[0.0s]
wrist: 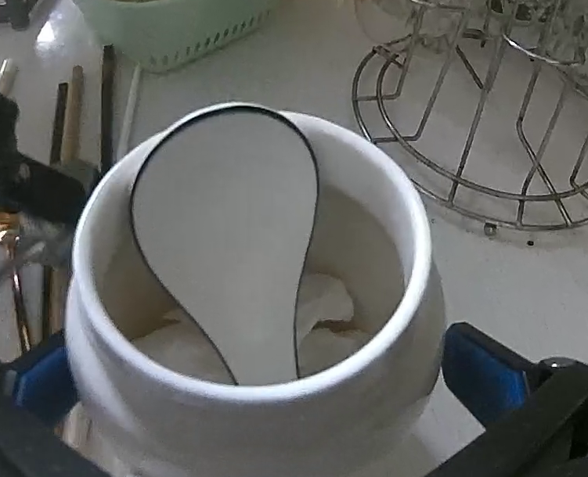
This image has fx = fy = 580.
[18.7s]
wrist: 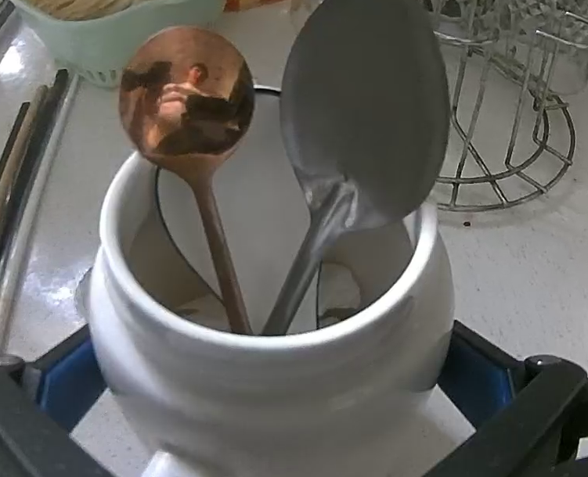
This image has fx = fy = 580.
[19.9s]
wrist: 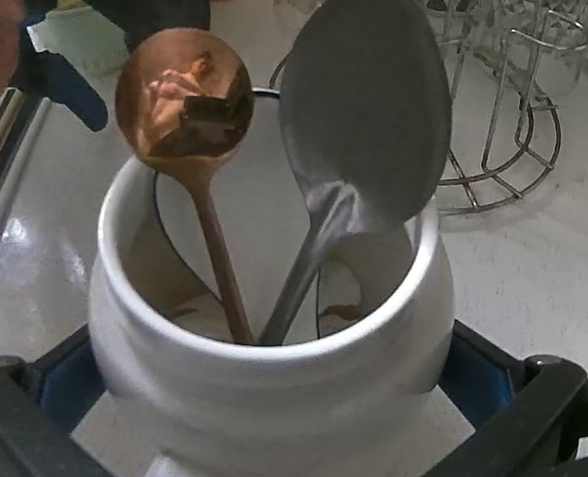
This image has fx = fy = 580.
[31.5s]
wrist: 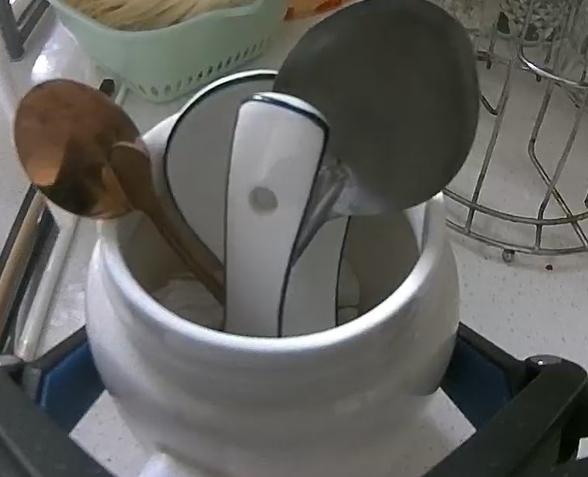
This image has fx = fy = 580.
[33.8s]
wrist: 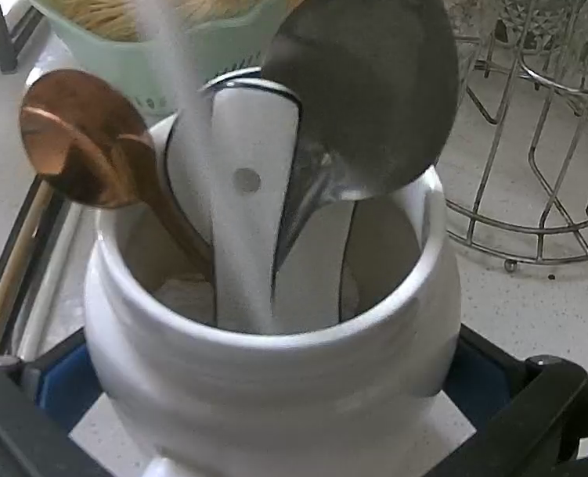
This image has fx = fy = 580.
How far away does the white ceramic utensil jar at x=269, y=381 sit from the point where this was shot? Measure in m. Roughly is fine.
Roughly 0.08m
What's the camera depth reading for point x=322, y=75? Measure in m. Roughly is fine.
Roughly 0.09m
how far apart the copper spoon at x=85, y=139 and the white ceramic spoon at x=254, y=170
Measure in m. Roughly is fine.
Roughly 0.03m
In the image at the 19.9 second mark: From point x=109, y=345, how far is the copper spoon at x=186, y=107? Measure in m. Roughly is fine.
Roughly 0.05m
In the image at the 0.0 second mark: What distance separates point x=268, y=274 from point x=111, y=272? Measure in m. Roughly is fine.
Roughly 0.03m
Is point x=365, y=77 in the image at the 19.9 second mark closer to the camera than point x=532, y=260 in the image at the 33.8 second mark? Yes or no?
Yes
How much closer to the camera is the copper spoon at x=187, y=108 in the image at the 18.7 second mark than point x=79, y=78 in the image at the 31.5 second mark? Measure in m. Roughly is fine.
0.23m
